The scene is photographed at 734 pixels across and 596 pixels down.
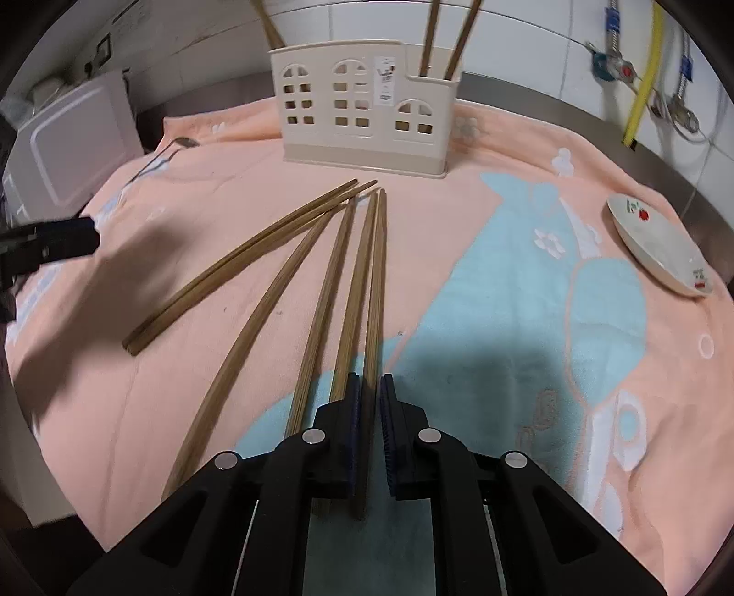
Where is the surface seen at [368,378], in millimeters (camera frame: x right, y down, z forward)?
(1, 31, 129)

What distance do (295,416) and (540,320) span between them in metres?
0.15

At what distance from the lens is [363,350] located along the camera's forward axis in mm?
142

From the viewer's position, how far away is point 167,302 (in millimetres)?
157

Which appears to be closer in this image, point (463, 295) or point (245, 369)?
point (245, 369)

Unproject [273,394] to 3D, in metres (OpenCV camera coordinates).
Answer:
(-0.044, 0.040, 0.126)

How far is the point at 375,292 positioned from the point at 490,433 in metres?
0.10

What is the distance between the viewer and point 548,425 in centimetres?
11.1

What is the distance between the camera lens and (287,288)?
0.549 feet

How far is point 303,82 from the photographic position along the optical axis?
8.28 inches

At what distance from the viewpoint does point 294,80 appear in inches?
8.29

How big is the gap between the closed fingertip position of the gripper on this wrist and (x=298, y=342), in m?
0.04

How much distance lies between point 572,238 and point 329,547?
0.30 m

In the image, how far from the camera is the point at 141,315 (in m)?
0.15

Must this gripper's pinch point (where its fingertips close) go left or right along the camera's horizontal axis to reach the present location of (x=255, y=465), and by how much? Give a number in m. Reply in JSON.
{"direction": "left", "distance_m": 0.032}

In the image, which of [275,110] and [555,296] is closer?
[555,296]

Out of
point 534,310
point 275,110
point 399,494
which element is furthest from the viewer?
point 275,110

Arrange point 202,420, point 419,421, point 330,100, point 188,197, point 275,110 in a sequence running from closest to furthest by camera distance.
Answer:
point 419,421 → point 202,420 → point 330,100 → point 188,197 → point 275,110

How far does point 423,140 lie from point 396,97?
0.05 meters

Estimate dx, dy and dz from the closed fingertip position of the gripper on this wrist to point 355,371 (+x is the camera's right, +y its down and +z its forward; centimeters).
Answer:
(-0.6, -0.8, 0.5)

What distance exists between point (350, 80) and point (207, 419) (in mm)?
288

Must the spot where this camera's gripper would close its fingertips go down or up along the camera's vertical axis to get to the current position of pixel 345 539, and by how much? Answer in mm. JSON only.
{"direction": "down", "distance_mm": 55}

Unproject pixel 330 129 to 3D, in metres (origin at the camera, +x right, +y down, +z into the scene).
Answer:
(-0.037, -0.190, 0.248)

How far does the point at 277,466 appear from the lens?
0.06 meters

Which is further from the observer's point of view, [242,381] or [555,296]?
[555,296]

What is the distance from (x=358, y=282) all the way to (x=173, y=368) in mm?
122

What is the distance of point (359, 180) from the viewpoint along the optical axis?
255mm
